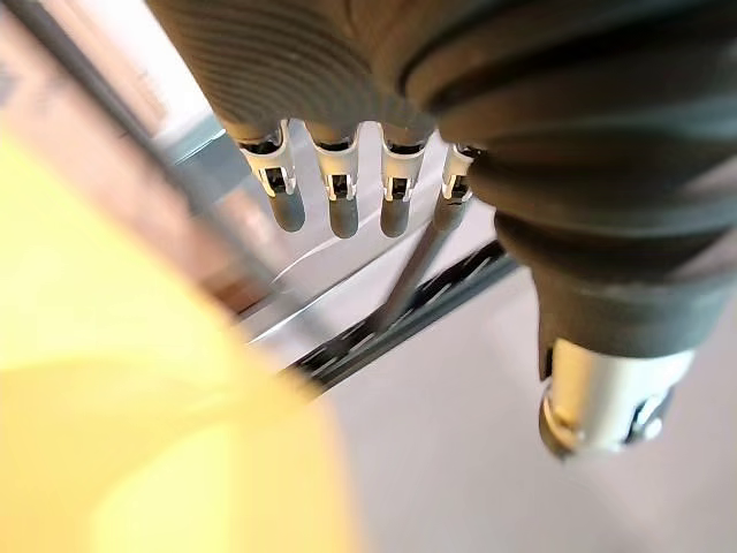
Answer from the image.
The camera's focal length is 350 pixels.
Distance of the spot at pixel (52, 202) from the lens? Roughly is fine. Tell me briefly. Roughly 204 mm.
Distance of the spot at pixel (509, 151) from the lens? Roughly is fine. Tell me briefly. Roughly 60 mm.
Distance of the spot at pixel (508, 85) from the lens? Roughly is fine. Tell me briefly. Roughly 52 mm.
Distance of the spot at pixel (569, 216) from the lens? Roughly is fine. Tell me briefly. Roughly 54 mm.
Distance of the spot at pixel (265, 73) from the lens? Roughly is fine. Tell me briefly. Roughly 75 mm.
